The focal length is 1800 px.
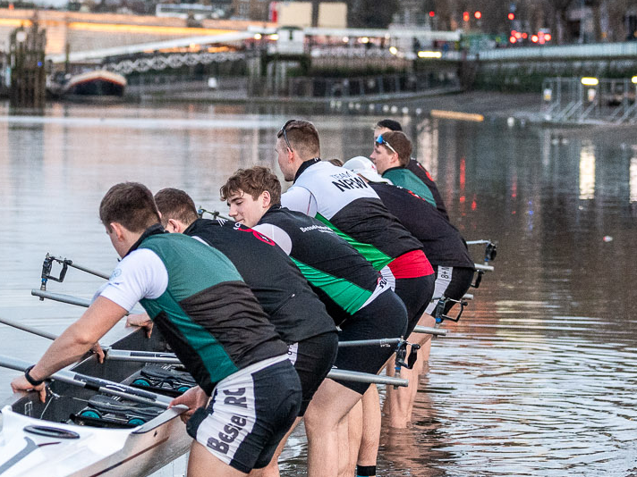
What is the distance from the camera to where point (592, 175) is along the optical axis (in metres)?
43.1

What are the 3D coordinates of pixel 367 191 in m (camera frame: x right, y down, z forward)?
(0.27, -0.27, 10.20)

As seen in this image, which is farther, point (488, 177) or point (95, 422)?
point (488, 177)

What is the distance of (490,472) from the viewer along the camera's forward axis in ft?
37.6

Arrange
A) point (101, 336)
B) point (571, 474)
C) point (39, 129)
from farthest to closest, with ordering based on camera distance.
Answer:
1. point (39, 129)
2. point (571, 474)
3. point (101, 336)

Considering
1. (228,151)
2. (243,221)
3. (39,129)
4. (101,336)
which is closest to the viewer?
(101,336)

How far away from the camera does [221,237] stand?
26.1 ft

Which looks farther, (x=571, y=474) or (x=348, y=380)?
(x=571, y=474)

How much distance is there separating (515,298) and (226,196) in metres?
11.9

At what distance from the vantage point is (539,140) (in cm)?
6255

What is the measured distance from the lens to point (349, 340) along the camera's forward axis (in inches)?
387

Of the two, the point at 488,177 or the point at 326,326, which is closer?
the point at 326,326

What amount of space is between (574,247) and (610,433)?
13.5 m

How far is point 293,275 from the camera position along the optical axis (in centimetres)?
822

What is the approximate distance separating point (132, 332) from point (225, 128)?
68.2 metres

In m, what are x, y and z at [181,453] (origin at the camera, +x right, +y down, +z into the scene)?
(-0.73, 1.14, 9.52)

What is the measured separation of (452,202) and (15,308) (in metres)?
16.4

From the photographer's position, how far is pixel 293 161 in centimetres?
1025

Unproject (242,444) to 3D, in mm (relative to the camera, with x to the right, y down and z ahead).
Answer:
(-325, 884, 7735)

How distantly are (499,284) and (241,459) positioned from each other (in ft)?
46.3

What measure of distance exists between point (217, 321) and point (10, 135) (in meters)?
60.1

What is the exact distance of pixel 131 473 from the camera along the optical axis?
29.3 ft

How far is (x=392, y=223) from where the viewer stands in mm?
10318
